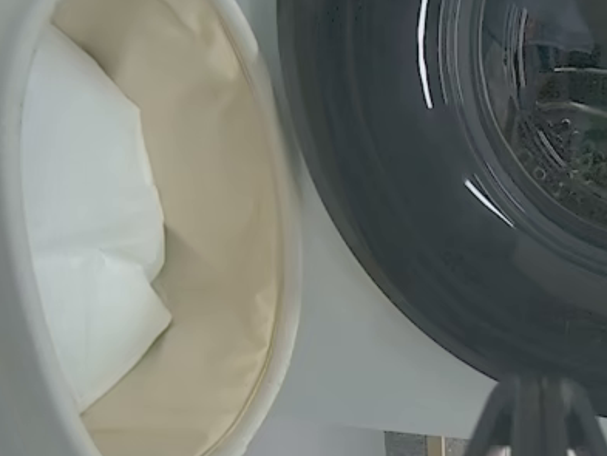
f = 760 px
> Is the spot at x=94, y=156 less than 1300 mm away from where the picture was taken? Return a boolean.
true
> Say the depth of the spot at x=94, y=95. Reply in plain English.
The depth is 521 mm.
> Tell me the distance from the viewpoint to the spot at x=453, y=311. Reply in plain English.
The depth is 537 mm.
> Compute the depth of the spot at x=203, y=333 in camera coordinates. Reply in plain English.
The camera is 590 mm from the spot at x=203, y=333.
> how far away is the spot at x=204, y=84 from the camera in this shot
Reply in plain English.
The camera is 519 mm from the spot at x=204, y=84.
